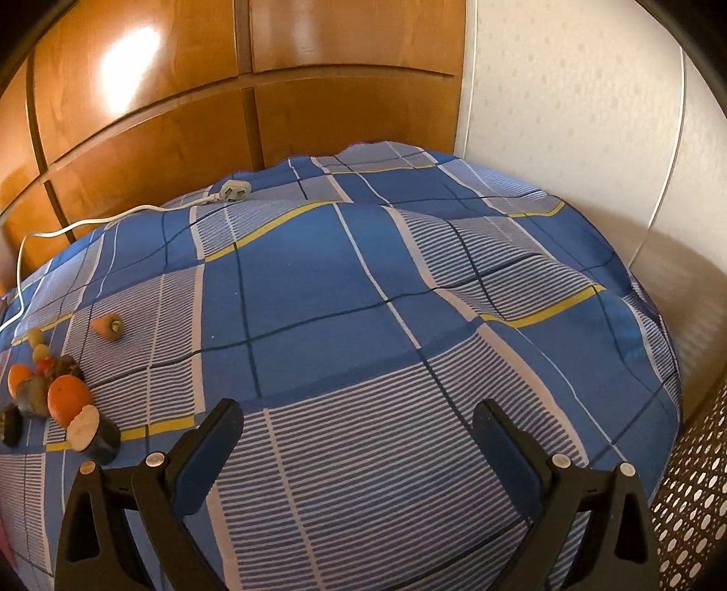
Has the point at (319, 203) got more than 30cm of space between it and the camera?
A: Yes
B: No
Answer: B
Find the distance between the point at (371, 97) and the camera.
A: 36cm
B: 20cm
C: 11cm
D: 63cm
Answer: A
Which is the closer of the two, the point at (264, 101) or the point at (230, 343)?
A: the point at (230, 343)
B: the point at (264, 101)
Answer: A
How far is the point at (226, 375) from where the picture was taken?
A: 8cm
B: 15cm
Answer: B
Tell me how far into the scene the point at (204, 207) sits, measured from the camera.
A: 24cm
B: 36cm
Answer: A
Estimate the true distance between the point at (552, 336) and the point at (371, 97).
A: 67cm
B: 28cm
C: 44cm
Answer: C
